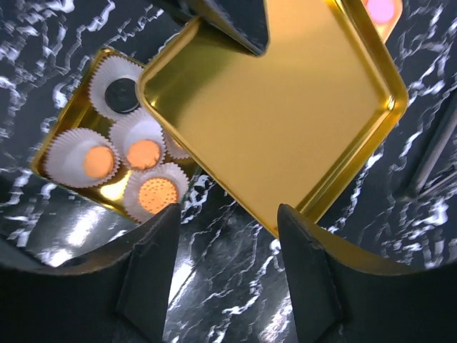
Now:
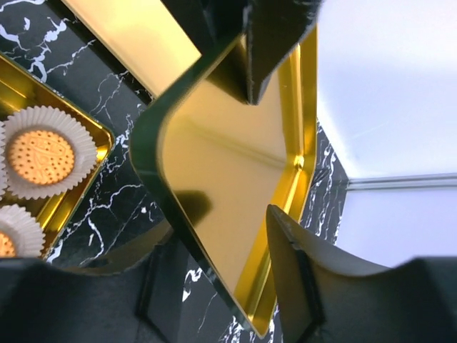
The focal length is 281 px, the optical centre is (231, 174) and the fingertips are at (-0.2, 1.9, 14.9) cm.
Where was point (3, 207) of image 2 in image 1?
[166, 164]
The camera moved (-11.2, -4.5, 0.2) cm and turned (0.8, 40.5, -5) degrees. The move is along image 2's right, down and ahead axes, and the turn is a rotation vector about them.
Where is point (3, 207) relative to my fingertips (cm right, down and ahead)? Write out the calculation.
Same point in image 1: (166, 164)
Lens distortion: small
Without the rotation = (166, 164) rotated by (-0.8, -40.5, 5) degrees = (-146, 141)
Parallax in x = -146 - 3 = -149 px
Pixels from centre = -146 - 231 = -377 px
Depth = (focal length * move right - pixels from centre * move ahead) / parallax = (281 * (-11.2) - (-377) * 0.2) / (-149) = (-3147.2 - (-75.4)) / (-149) = -3071.8 / (-149) = 20.6 cm
Right of the camera ~ -17.0 cm
Down from the camera ~ 2.5 cm
Offset = (right, down, depth) - fingertips = (-17.0, 2.5, 20.6) - (-0.2, 1.9, 14.9) = (-16.8, 0.6, 5.7) cm
Is that point where the fingertips would close? no
